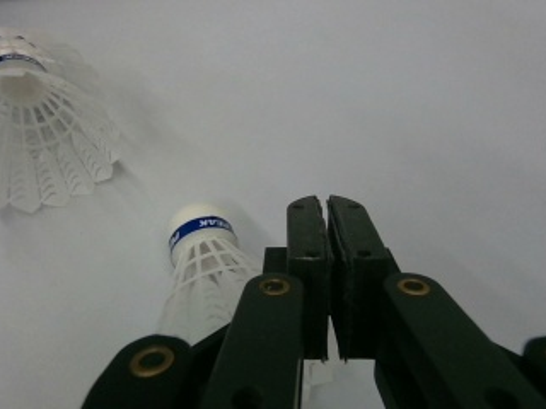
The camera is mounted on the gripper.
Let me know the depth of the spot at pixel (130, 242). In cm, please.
16

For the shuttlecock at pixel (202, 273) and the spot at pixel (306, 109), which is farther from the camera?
spot at pixel (306, 109)

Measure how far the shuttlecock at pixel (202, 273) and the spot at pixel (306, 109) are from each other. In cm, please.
11

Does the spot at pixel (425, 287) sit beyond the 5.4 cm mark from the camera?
Yes

